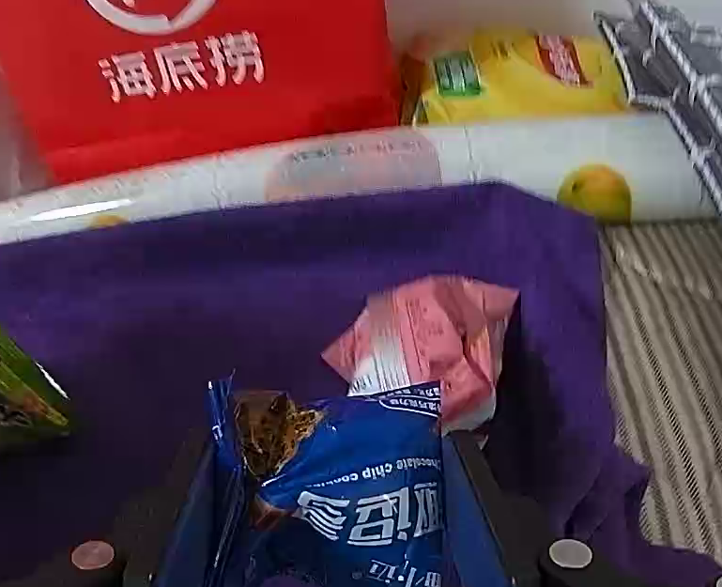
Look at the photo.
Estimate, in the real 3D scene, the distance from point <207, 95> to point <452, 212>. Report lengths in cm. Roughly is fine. Around 15 centimetres, point to point.
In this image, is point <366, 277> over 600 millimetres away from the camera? No.
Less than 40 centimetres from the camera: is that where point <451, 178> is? Yes.
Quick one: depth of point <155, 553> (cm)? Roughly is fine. Its depth is about 7 centimetres.
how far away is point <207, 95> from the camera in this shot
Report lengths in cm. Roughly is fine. It's about 29 centimetres away.
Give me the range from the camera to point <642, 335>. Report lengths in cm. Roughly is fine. Approximately 23 centimetres.
